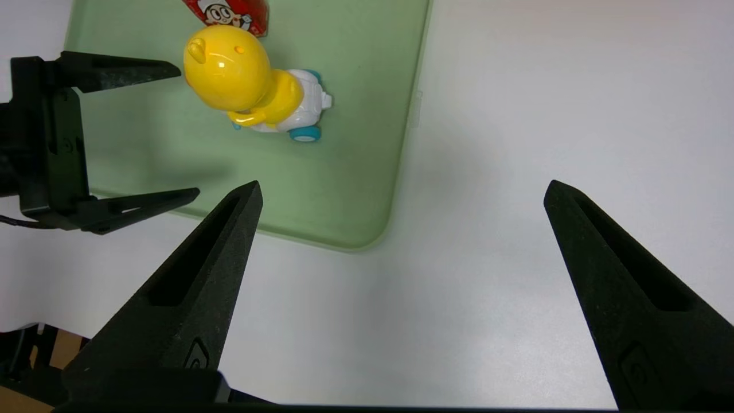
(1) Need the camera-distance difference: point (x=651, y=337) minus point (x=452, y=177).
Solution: -0.231 metres
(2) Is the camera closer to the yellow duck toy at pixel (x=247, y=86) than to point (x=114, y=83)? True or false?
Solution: true
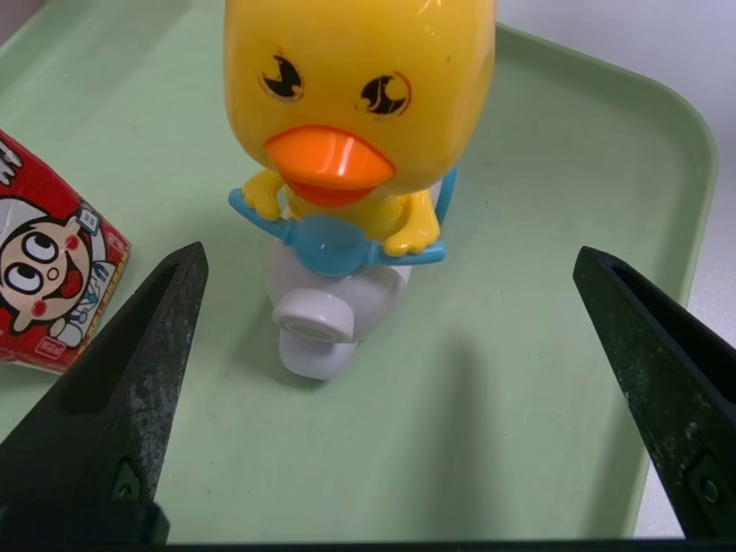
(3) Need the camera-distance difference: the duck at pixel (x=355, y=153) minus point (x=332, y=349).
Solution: -0.059 metres
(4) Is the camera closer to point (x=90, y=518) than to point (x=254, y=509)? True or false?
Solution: true
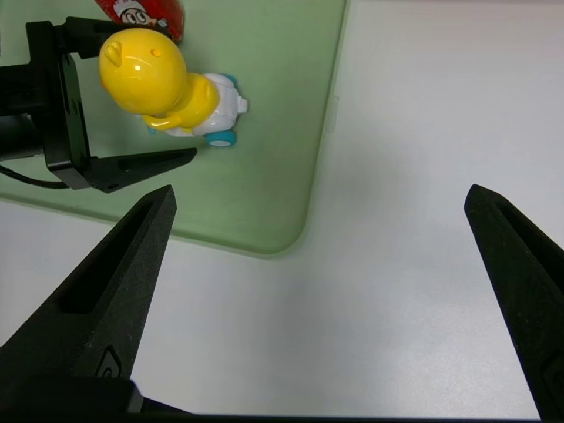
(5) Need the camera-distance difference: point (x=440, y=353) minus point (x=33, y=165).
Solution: -0.109 metres
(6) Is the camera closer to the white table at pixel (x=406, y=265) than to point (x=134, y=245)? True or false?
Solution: false
